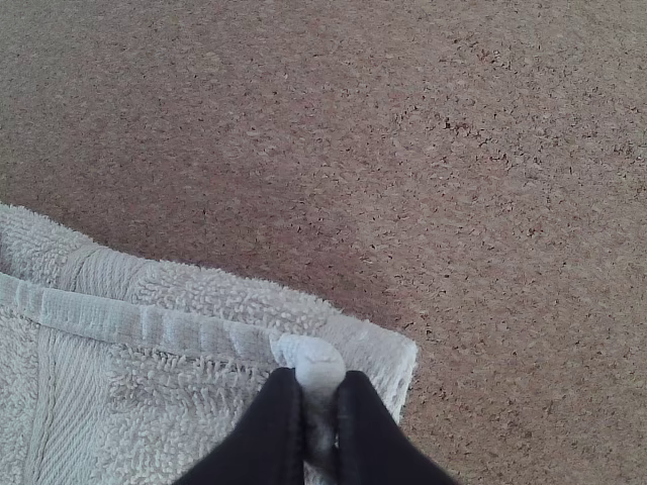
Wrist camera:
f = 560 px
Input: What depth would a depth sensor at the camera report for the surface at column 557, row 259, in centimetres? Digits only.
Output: 13.4
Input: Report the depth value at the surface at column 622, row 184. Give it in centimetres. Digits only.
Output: 13.3
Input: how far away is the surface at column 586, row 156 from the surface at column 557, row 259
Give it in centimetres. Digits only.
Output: 3.0
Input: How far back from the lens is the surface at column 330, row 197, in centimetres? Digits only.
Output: 14.3
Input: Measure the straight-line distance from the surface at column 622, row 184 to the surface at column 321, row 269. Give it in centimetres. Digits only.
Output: 8.6
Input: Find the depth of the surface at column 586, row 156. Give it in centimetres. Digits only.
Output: 13.5
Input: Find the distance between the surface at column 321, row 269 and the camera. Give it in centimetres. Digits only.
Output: 14.2
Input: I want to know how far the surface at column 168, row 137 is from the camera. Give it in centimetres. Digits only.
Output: 15.1
